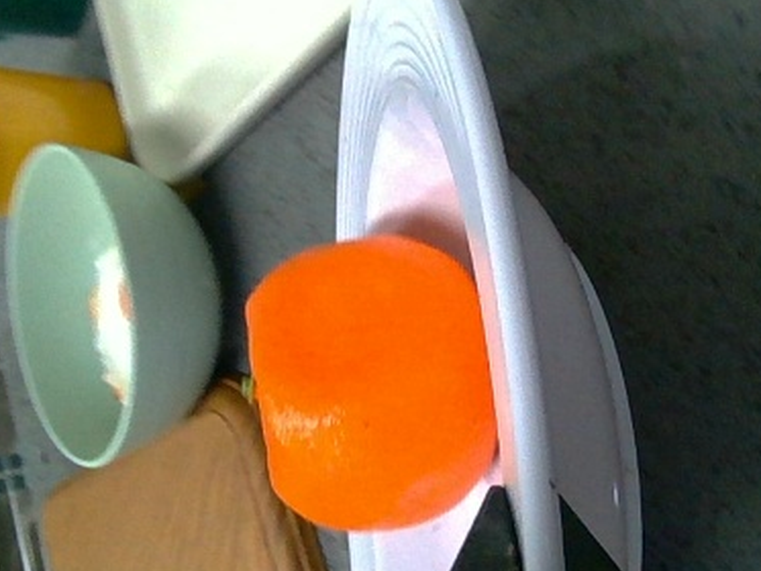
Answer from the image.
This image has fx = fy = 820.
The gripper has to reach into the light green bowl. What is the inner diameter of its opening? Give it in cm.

approximately 12.6 centimetres

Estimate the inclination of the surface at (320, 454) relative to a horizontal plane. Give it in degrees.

approximately 24°

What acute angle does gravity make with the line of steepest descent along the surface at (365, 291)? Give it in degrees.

approximately 38°

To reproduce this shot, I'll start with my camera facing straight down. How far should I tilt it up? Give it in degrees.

approximately 50°

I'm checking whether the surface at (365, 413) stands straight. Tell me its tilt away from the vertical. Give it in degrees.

approximately 48°

